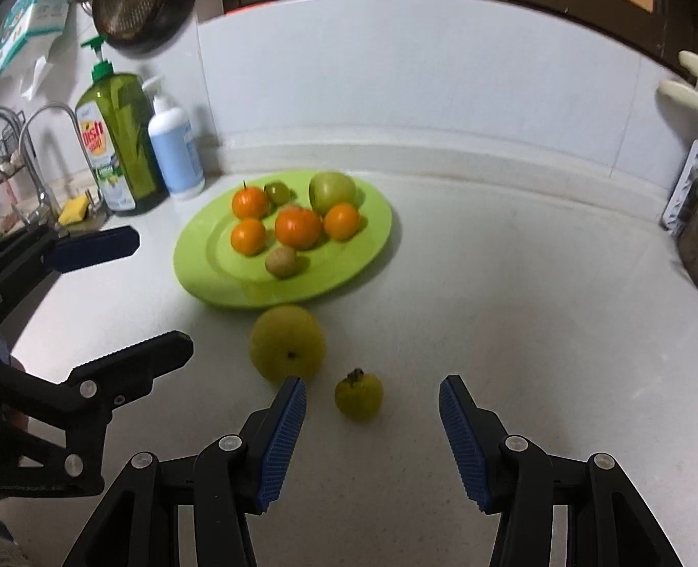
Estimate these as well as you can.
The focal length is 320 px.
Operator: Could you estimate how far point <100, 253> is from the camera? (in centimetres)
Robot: 13.4cm.
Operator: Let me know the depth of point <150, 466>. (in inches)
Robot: Its depth is about 2.4in.
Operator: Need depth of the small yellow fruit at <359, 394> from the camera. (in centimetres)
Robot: It's 16.8cm away.
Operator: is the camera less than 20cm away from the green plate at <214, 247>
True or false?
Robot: false
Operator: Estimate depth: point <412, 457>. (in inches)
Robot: Around 6.4in.
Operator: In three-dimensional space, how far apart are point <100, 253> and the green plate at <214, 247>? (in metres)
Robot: I get 0.172m.
